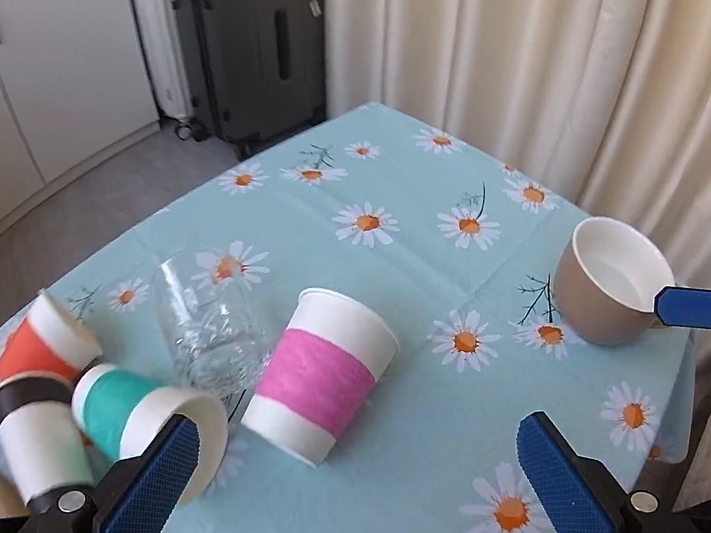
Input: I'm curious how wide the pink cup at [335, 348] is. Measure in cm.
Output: Looks like 6.0 cm.
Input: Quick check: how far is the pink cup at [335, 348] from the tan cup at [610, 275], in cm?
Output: Roughly 26.5 cm in a straight line.
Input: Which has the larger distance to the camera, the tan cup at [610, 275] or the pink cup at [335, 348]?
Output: the tan cup
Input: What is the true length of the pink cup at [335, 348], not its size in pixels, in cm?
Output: Maybe 9.2 cm.
